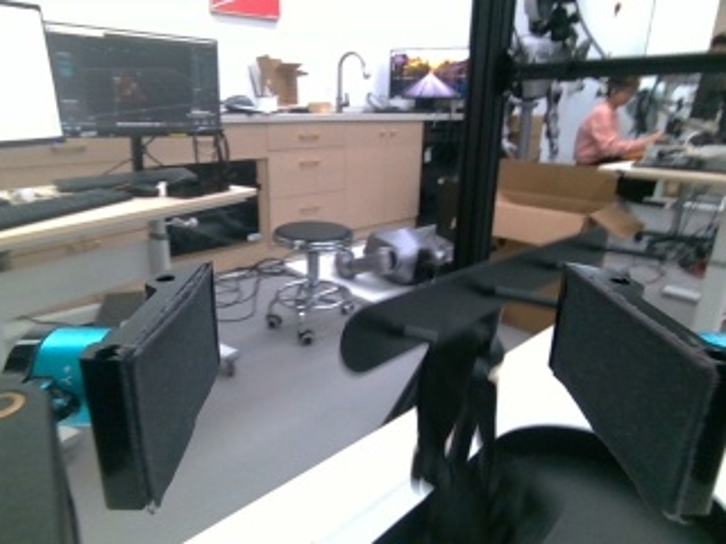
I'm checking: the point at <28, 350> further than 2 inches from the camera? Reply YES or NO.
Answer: YES
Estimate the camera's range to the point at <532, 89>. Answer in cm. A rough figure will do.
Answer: 346 centimetres
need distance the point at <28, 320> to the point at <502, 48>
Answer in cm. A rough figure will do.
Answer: 216 centimetres
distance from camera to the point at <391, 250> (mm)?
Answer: 2442 millimetres
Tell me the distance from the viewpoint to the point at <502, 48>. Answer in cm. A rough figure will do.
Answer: 124 centimetres
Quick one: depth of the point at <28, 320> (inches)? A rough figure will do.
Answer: 82 inches
